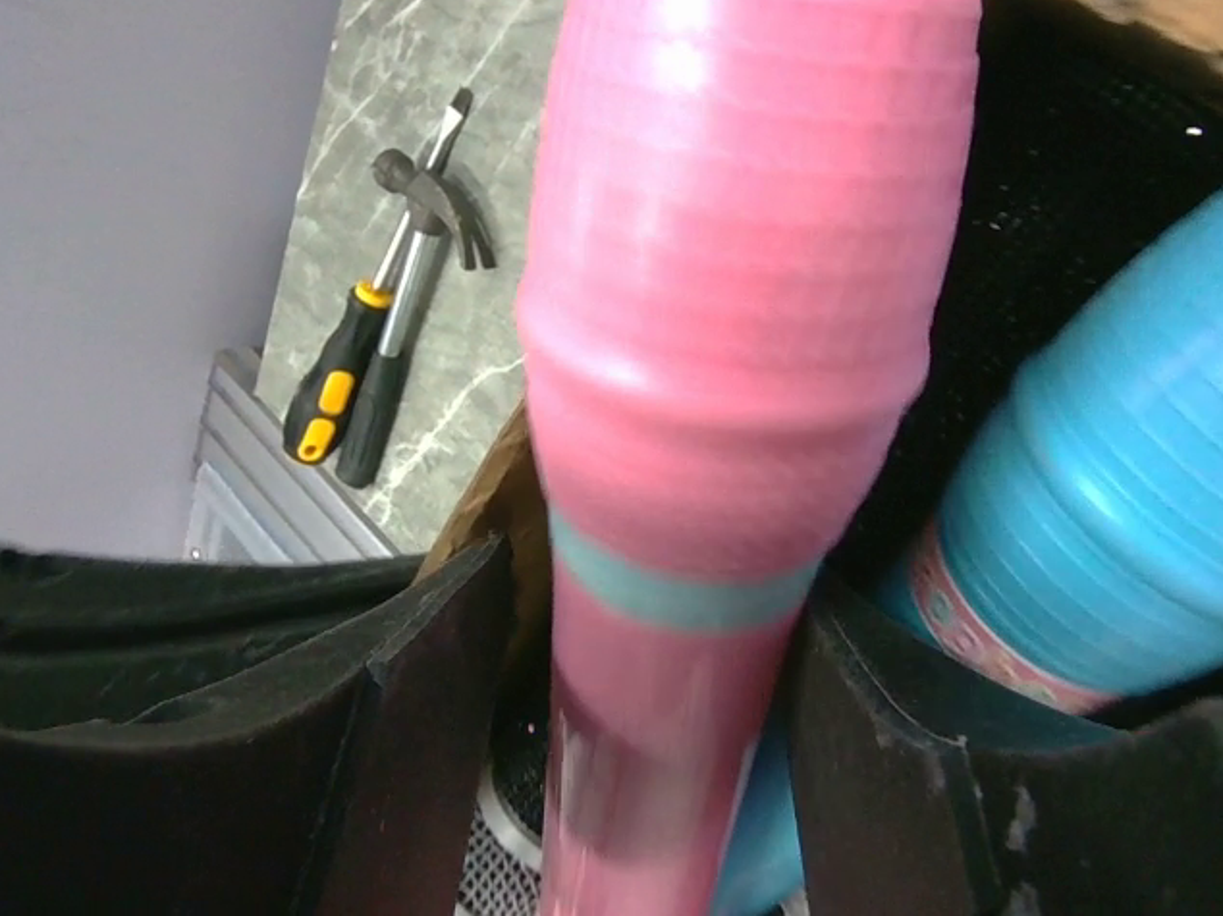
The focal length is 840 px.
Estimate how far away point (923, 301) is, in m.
0.09
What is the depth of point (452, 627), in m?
0.11
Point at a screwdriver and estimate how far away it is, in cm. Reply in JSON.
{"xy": [323, 396], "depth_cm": 39.7}
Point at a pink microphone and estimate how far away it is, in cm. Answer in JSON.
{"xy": [760, 110], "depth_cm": 7.4}
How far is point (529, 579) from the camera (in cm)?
15.4
